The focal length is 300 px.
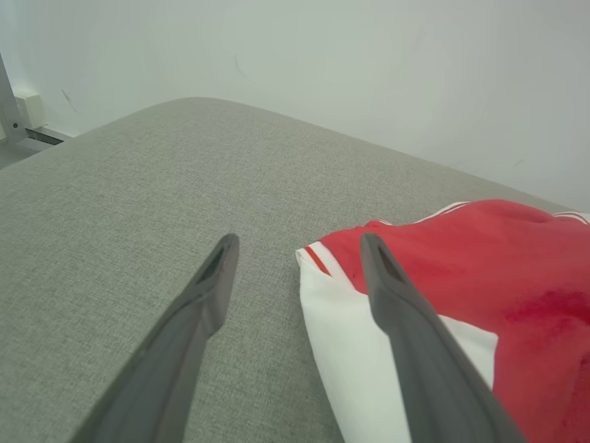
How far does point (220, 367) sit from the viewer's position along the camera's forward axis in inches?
6.11

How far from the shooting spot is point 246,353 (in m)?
0.16

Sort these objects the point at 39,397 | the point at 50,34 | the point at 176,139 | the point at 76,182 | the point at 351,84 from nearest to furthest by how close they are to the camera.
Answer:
1. the point at 39,397
2. the point at 76,182
3. the point at 176,139
4. the point at 351,84
5. the point at 50,34

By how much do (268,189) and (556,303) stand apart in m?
0.22

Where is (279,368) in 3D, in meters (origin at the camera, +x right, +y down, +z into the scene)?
(-0.009, 0.082, 0.160)

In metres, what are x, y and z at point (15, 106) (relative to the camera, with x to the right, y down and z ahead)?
(-0.681, -0.281, 0.694)

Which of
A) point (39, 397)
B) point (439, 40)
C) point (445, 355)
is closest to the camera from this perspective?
point (445, 355)

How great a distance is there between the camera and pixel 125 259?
0.634ft

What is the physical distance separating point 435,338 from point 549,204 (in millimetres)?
456

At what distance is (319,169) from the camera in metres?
0.32

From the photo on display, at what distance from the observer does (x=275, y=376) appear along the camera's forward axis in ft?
0.51

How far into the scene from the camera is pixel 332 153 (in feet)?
1.20

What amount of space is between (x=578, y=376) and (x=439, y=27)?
549 millimetres

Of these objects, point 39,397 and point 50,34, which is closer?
point 39,397

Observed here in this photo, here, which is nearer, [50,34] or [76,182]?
[76,182]

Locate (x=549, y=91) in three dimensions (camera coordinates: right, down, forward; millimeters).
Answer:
(440, -225, 493)

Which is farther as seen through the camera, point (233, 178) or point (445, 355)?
point (233, 178)

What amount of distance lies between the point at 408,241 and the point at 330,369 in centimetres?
11.0

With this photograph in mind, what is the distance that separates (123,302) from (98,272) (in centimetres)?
3.0

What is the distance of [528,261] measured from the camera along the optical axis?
0.623 ft

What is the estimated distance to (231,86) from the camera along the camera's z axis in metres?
0.63

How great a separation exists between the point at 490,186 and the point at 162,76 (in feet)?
2.21

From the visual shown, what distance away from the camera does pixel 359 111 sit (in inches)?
23.37
